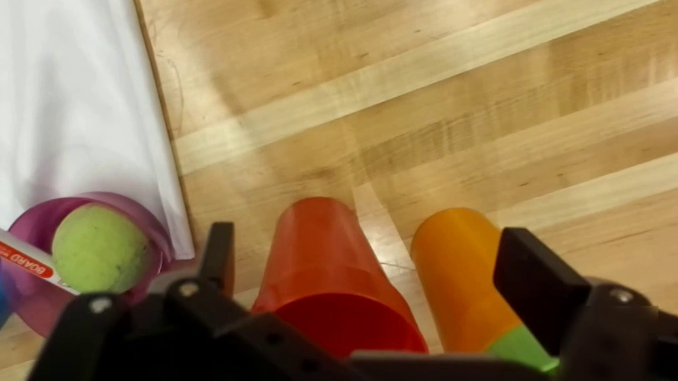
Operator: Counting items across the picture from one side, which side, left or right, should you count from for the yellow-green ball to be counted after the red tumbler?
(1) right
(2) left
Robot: 1
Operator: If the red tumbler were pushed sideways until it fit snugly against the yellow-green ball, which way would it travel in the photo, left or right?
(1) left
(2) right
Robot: 1
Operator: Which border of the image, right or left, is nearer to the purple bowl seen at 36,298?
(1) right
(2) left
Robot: 2
